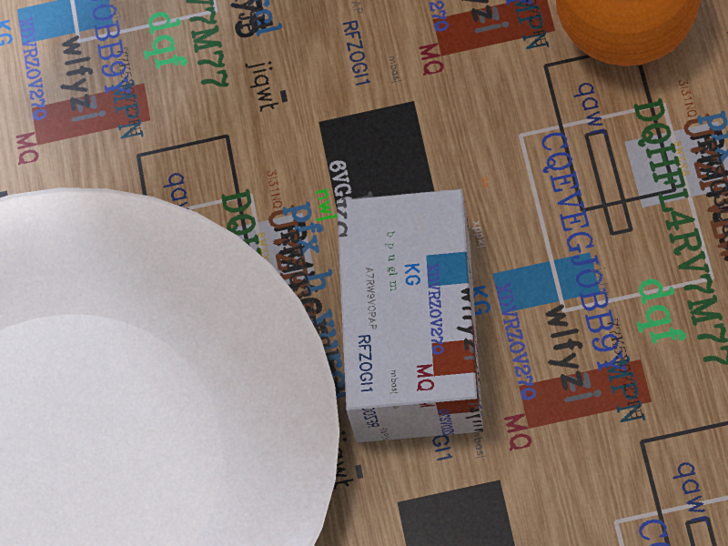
- Has the box at (409,317) got more than 730 mm of space between it and the camera? (Y/N)
- Y
- The spot at pixel (262,99) — depth?
- roughly 1251 mm
- What's the distance to the spot at pixel (621,472) from the camera position?
- roughly 1147 mm
- How far off is the spot at pixel (26,226) from whoever took this picture?
- roughly 1212 mm
- What's the z-distance of the spot at pixel (237,184) from the camera?
- roughly 1232 mm
- Tell me how far into the scene the spot at pixel (319,398) sits, measured from the camera.
- roughly 1154 mm
- need distance the spot at pixel (621,472) to the box at (409,317)
- roughly 114 mm
